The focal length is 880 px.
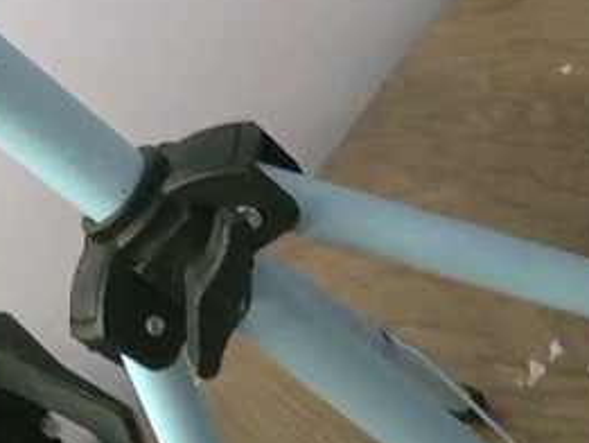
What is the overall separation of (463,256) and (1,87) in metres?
0.11

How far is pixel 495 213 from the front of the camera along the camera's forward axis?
0.59 metres

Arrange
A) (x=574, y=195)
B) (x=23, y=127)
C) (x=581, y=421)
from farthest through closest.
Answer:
(x=574, y=195), (x=581, y=421), (x=23, y=127)

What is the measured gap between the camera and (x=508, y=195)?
1.943 feet

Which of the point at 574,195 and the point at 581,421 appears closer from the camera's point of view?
the point at 581,421

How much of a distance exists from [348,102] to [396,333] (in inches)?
14.02

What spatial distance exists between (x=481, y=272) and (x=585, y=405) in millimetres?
274

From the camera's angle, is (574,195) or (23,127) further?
(574,195)

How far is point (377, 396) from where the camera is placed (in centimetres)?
22.9

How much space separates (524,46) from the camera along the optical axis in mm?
693

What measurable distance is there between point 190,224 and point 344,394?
6.8 centimetres

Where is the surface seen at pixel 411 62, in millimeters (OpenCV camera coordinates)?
(104, -143, 807)

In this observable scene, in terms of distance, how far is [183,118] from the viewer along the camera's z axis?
2.648 ft

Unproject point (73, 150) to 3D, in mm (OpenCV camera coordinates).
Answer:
(-48, -15, 186)

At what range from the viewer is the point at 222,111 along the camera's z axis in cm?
82.4

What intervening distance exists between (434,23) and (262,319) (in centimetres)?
65.7

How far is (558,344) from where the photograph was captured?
48.4cm

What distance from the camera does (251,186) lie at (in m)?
0.19

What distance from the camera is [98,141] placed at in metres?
0.19

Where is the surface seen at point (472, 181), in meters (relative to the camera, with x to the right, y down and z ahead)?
(0.124, -0.027, 0.631)

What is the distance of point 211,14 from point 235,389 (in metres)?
0.34

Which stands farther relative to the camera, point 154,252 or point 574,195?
point 574,195

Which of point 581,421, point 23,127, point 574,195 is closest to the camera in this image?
point 23,127
